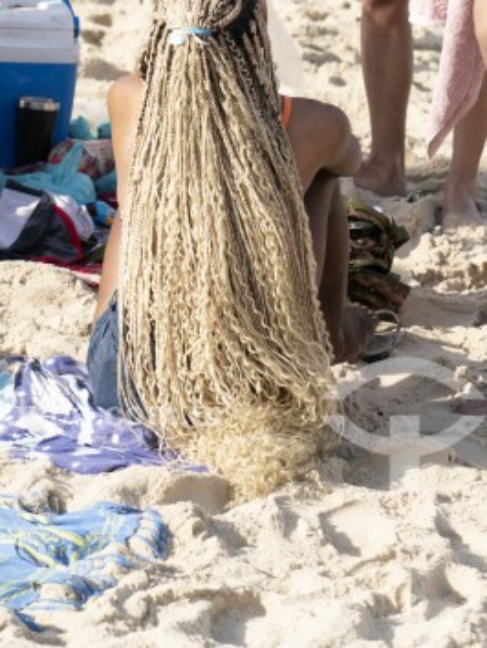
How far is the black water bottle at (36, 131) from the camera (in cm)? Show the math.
Endpoints: (38, 97), (30, 166)
Real span ≈ 18.3 cm
Apparent span = √((38 − 30)² + (166 − 97)²) = 69 px
Focal length ≈ 3040 px
Depth = focal length × real span ÷ apparent span = 3040 × 18.3 ÷ 69 = 806.3 cm
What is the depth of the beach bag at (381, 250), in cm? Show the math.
Endpoints: (376, 207), (375, 312)
Real span ≈ 23.5 cm
Apparent span = √((376 − 375)² + (312 − 207)²) = 105 px
Depth = focal length × real span ÷ apparent span = 3040 × 23.5 ÷ 105 = 680.4 cm
